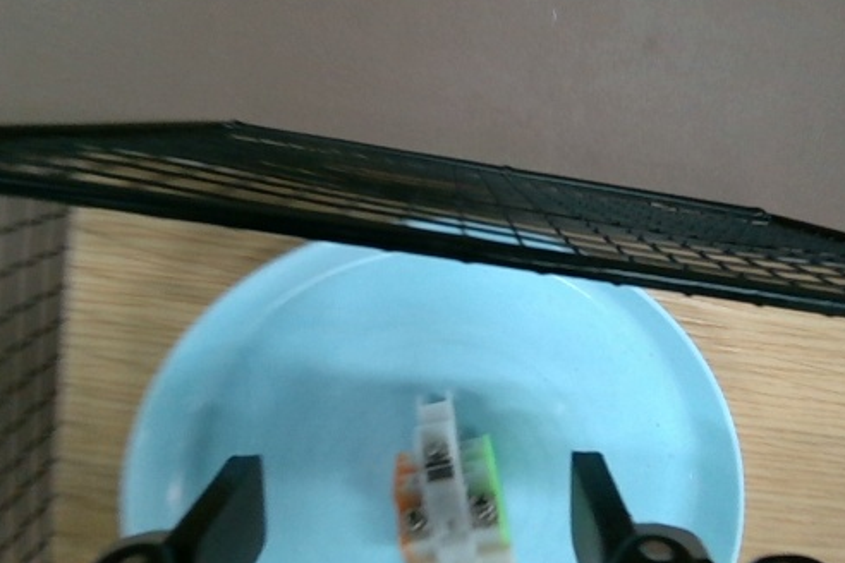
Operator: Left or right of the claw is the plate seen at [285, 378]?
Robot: The answer is left.
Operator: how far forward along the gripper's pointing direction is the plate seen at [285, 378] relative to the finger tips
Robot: 1.7 in in the pointing direction.
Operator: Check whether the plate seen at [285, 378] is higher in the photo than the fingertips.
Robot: Yes.
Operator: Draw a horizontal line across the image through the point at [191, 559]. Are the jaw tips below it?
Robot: No.
